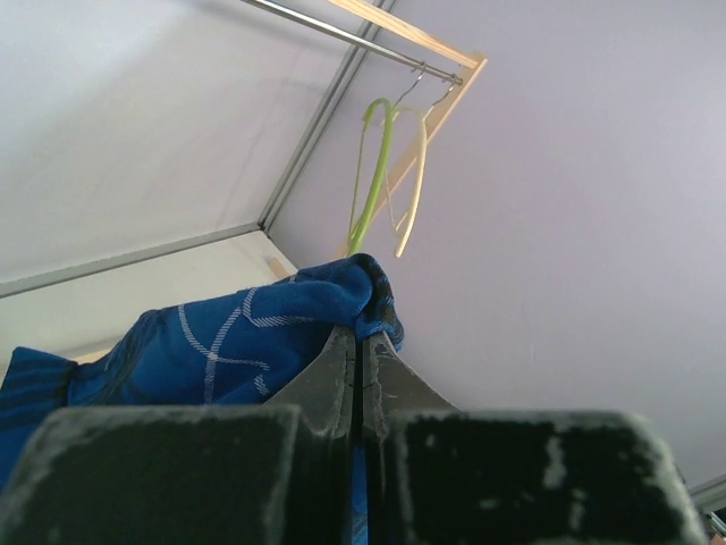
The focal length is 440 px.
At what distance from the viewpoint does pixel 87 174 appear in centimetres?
64.6

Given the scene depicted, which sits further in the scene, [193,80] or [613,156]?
[613,156]

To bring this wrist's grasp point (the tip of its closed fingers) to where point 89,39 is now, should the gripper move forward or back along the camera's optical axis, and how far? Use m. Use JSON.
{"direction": "forward", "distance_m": 0.361}

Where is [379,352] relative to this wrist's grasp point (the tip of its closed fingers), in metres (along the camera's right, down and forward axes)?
(0.005, 0.001, -0.040)

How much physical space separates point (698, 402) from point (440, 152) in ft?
2.08

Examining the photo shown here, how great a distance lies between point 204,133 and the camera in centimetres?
76.2

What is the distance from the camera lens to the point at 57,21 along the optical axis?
18.70 inches

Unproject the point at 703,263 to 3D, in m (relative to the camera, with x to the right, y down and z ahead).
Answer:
(0.533, -0.015, 0.690)

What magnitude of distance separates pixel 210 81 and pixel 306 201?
0.42 meters

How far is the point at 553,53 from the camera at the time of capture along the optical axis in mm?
720

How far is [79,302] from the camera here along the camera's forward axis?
2.351 ft

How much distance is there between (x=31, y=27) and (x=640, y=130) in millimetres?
816

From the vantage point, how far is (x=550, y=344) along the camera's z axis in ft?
2.80

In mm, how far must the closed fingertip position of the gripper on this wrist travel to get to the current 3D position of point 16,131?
597

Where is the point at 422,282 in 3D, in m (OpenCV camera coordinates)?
(0.122, 0.019, 0.962)

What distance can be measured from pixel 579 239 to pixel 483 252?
175 mm

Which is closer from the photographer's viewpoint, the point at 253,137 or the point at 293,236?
the point at 253,137

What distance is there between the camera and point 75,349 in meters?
0.66

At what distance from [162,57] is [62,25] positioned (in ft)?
0.42

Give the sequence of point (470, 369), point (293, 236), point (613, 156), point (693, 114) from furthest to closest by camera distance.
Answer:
point (293, 236) → point (470, 369) → point (613, 156) → point (693, 114)

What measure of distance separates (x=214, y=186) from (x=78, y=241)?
0.879 ft

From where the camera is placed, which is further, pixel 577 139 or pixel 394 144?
pixel 394 144

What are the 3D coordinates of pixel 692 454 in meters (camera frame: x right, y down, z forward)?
(0.579, 0.322, 0.775)

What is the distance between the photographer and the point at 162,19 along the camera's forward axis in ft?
1.83

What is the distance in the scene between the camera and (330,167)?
100.9cm

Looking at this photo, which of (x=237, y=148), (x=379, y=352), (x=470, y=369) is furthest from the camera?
(x=470, y=369)

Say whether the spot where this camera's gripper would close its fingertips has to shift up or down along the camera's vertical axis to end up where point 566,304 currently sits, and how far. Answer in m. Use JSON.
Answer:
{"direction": "down", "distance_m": 0.040}
